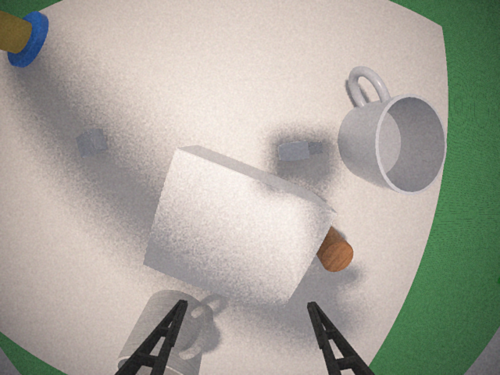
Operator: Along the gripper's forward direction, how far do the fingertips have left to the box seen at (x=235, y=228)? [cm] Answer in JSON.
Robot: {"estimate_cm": 3.8}
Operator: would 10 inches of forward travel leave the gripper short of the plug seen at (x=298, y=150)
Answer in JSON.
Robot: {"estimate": false}
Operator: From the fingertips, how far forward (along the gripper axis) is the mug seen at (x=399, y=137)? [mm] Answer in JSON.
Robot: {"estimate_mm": 114}
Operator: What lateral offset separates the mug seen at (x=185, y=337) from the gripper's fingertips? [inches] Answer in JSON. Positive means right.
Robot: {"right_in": -2.6}
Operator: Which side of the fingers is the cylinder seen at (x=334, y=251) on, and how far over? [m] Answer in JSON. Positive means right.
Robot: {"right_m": 0.081}
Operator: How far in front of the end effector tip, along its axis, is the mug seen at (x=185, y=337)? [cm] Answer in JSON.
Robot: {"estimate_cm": 4.4}
